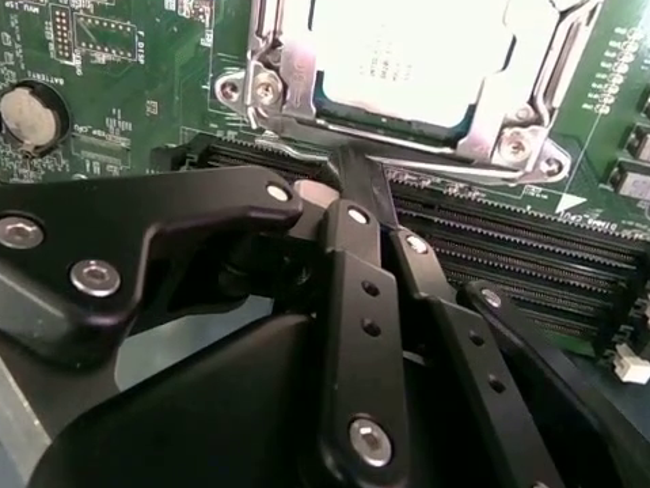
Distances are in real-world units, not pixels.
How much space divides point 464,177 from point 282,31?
66 mm

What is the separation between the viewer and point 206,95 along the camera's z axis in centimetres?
16.0

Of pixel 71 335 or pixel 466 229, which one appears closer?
pixel 71 335

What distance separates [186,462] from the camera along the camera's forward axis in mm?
61

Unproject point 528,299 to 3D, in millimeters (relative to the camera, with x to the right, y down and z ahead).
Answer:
(64, 17, 173)

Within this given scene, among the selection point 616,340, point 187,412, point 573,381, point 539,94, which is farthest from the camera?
point 616,340

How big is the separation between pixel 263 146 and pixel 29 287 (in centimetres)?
10.6

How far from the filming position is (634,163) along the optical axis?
14.4 centimetres

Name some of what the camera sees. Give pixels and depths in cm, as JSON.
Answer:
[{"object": "motherboard socket", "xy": [277, 67], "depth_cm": 14.5}, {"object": "cpu", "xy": [414, 15], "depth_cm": 12.9}]

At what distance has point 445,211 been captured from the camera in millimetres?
162

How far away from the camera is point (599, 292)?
0.17 meters

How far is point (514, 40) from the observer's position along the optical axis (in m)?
0.13

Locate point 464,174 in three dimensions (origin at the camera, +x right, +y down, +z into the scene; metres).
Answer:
(0.041, -0.020, 0.156)

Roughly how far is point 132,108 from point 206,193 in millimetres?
85

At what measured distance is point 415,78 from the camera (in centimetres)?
13.7

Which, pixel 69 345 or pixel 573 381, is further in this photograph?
pixel 573 381

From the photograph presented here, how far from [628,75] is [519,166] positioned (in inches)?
1.36

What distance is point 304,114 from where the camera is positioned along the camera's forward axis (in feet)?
0.49
